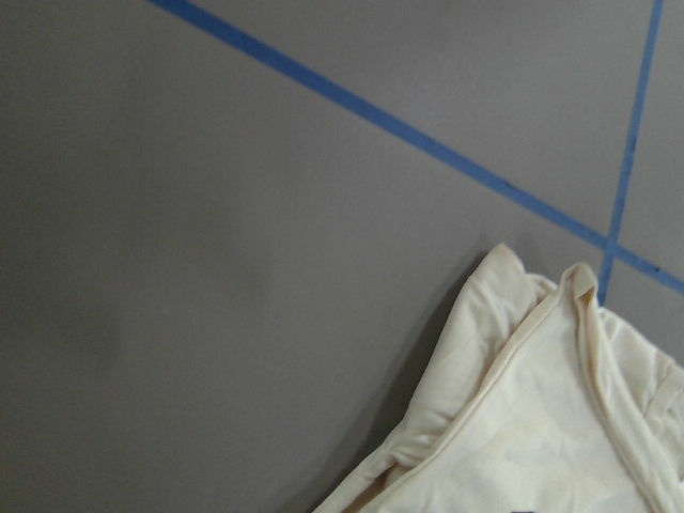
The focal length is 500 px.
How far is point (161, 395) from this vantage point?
0.22 m

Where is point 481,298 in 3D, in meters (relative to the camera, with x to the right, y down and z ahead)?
(0.076, 0.022, 0.273)

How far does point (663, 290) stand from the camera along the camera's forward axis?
14.13 inches

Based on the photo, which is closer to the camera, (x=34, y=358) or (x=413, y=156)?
(x=34, y=358)

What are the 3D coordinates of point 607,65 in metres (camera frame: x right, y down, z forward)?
(0.186, -0.136, 0.347)

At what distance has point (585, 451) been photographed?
0.999 ft

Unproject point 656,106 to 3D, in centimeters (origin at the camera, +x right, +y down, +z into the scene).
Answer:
(23.3, -11.4, 36.7)

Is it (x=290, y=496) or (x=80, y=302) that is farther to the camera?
(x=290, y=496)

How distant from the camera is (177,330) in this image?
222mm

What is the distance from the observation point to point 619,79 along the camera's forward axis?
1.154 feet

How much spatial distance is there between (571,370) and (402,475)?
0.13 m

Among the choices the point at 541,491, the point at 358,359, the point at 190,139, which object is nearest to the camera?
the point at 190,139

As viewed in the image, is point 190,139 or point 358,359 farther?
point 358,359

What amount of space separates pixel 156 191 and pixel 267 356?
0.09m

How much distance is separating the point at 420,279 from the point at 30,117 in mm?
198

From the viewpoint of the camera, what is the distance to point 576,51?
334mm

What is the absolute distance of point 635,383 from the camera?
0.33 m

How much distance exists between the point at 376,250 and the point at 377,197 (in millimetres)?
28

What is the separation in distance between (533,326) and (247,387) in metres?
0.16

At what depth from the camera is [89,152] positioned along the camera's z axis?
0.691ft

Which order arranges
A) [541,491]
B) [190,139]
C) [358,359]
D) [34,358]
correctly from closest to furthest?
[34,358]
[190,139]
[358,359]
[541,491]

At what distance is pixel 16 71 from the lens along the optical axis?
0.20 m

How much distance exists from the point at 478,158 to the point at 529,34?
0.10 meters
